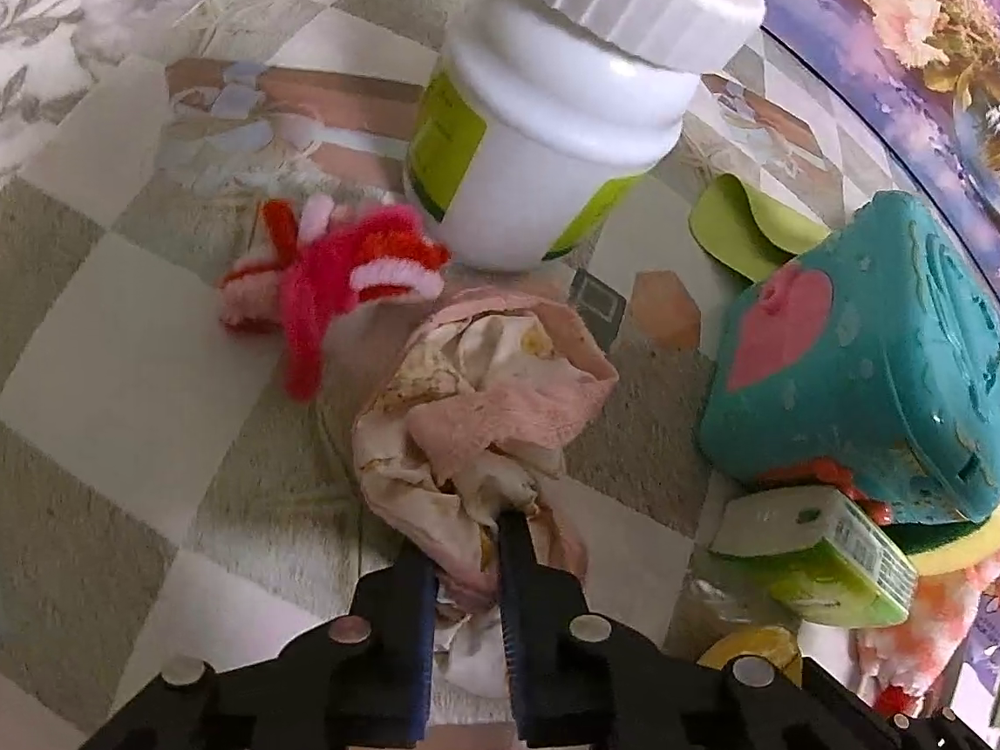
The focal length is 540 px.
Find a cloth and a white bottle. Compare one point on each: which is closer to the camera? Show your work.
Cloth: at (464, 435), depth ≈ 11.5 cm
White bottle: at (571, 69), depth ≈ 8.2 cm
Depths: 8.2 < 11.5
Answer: white bottle
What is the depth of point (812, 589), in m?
0.125
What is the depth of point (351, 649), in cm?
7.4
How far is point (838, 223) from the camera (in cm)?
22.3
